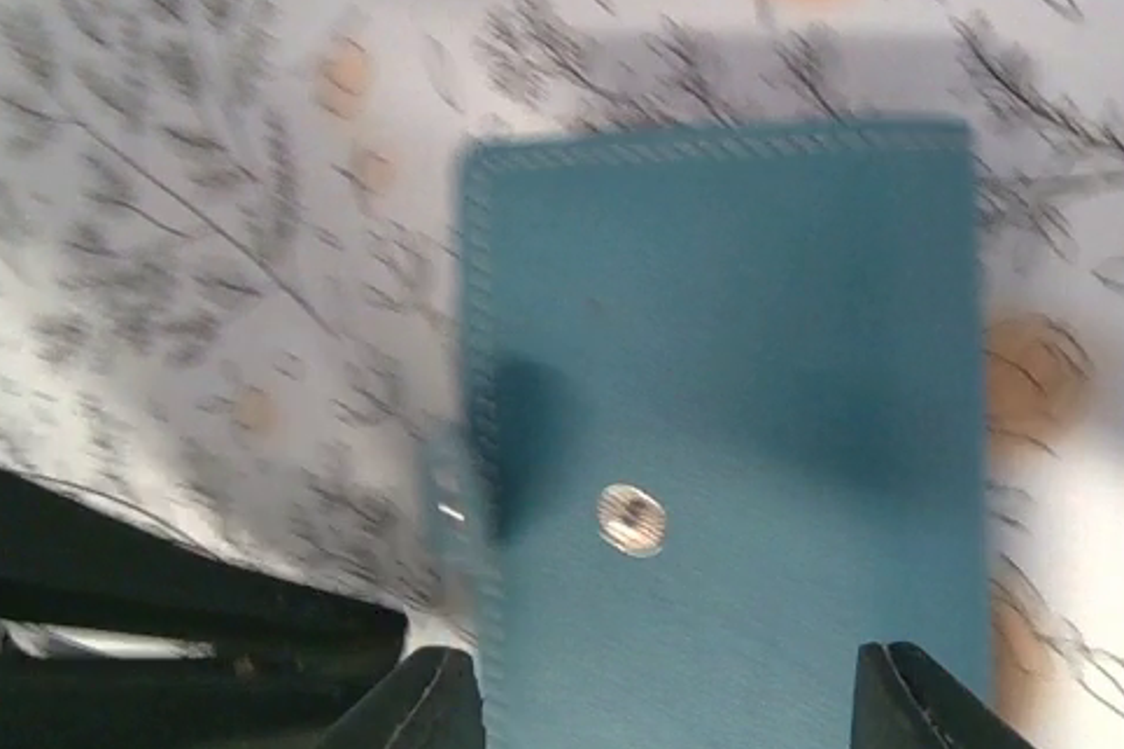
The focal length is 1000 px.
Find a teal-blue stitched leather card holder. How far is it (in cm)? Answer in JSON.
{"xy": [726, 386], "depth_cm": 13.2}
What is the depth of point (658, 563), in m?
0.135
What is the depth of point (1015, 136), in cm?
13.6
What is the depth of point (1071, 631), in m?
0.135
